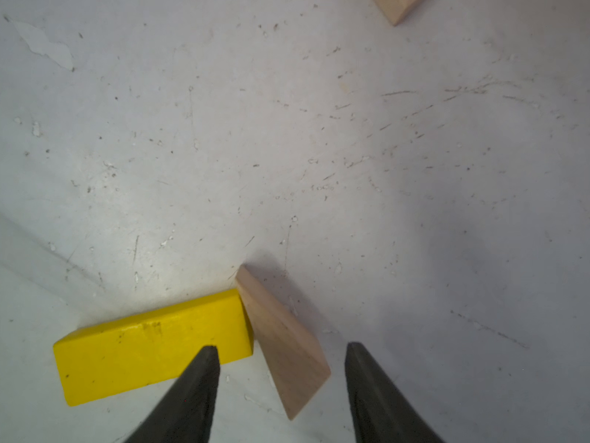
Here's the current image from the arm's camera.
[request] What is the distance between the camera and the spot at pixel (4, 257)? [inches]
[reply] 4.7 inches
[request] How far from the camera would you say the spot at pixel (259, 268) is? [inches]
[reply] 5.4 inches
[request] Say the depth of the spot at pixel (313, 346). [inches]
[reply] 5.1 inches
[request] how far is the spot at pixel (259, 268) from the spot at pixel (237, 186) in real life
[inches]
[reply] 1.7 inches
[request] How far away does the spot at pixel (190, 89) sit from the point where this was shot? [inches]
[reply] 5.1 inches
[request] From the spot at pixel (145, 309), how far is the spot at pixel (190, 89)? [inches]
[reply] 4.5 inches
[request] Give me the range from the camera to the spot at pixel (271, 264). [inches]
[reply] 5.5 inches
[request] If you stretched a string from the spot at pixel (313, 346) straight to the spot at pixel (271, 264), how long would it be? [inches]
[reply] 1.8 inches
